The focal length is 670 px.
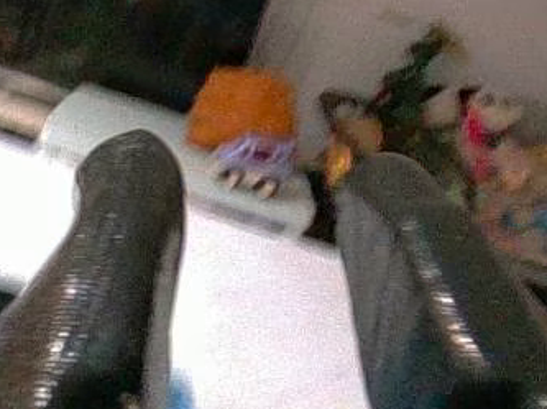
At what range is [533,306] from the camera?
0.070 metres

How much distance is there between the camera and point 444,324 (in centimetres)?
6.7

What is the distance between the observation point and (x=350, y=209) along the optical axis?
9.9cm

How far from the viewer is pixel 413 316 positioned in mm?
71

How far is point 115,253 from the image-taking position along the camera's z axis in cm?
6.6

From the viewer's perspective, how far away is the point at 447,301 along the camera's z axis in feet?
0.224

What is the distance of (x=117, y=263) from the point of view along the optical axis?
65 mm
